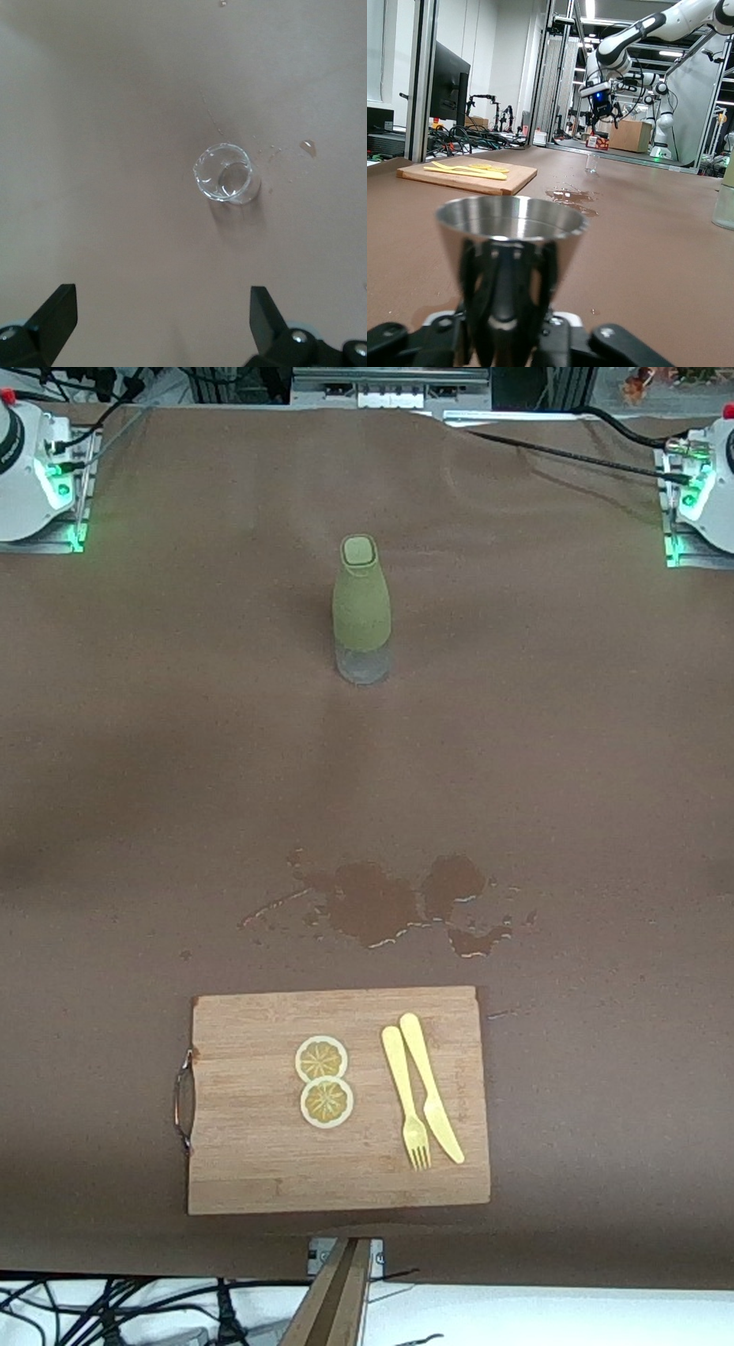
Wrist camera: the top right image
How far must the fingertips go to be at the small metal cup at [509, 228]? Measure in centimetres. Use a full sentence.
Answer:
The gap from the gripper tips to the small metal cup at [509, 228] is around 4.8 centimetres.
